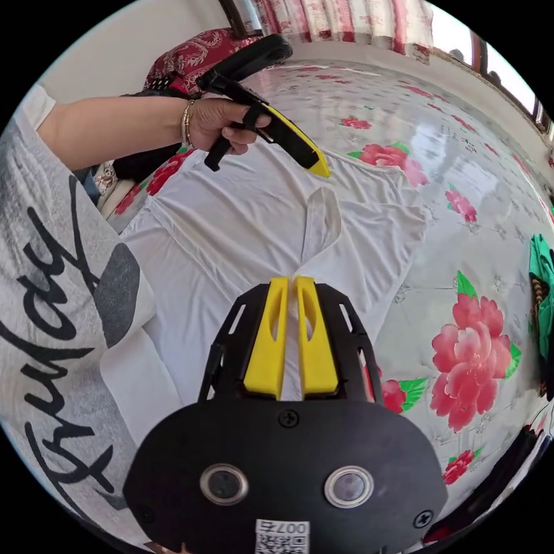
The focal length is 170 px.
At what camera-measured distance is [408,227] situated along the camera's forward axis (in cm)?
21.1

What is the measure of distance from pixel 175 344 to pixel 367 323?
10.09 inches

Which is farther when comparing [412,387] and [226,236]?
[226,236]

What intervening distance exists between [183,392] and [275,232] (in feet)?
0.855

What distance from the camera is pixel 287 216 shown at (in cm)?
25.1

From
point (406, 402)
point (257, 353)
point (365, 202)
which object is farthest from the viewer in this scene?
point (365, 202)

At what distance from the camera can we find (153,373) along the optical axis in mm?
202

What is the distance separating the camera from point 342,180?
10.16 inches

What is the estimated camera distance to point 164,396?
0.189 metres

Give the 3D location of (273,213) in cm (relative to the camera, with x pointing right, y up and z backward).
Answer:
(-0.6, 9.7, -25.8)

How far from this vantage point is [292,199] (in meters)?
0.261

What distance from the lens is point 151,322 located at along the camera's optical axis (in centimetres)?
23.9

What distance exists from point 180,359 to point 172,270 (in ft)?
0.465

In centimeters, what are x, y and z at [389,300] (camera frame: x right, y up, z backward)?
(13.7, -2.7, -18.6)

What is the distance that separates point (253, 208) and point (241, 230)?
0.043 meters

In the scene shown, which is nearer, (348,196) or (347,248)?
(347,248)

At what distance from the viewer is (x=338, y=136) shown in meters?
0.312

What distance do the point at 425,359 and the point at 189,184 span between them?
51.2 cm

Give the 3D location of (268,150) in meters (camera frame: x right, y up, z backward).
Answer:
(-0.020, 0.268, -0.320)

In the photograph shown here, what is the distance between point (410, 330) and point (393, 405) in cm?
9.4

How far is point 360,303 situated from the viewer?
0.621 ft

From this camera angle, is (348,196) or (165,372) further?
(348,196)

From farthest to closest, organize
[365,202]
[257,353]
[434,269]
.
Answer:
[365,202]
[434,269]
[257,353]
